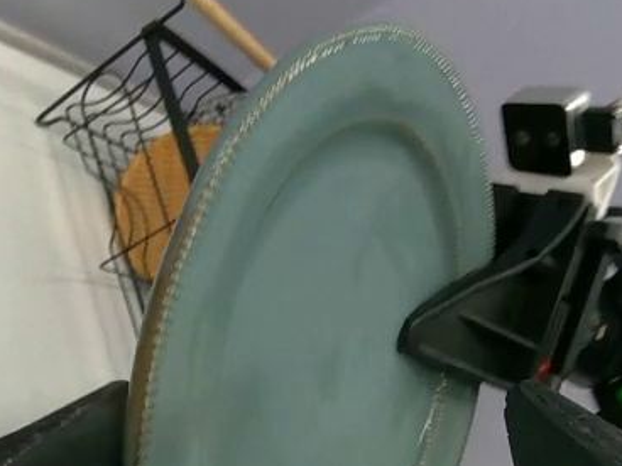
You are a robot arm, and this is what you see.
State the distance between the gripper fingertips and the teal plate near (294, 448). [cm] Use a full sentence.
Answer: Measured from the fingertips, the teal plate near (294, 448) is 7.2 centimeters away.
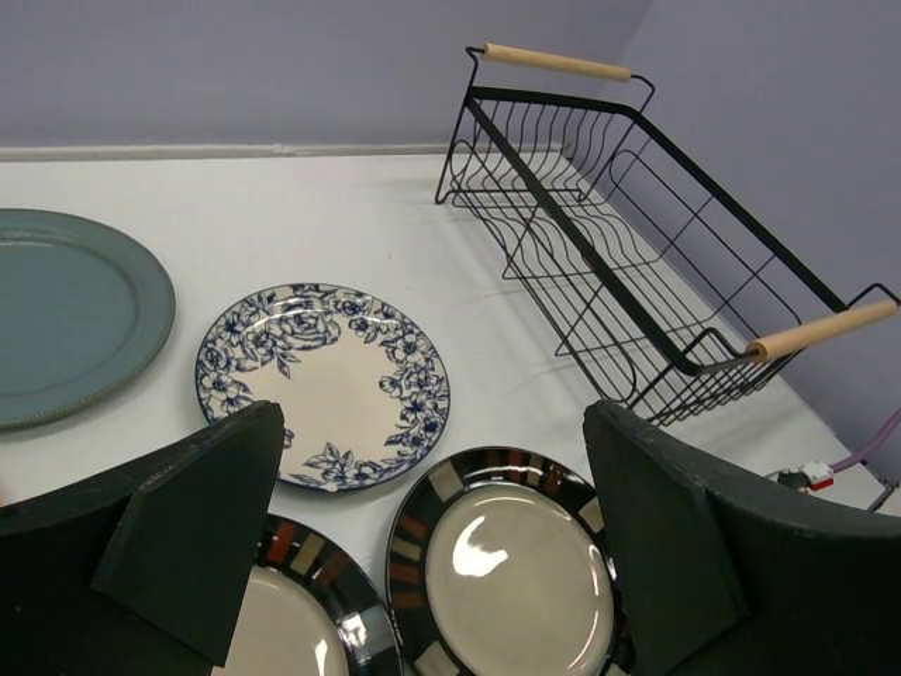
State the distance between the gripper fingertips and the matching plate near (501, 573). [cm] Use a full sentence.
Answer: Measured from the fingertips, the matching plate near (501, 573) is 33.3 centimeters away.
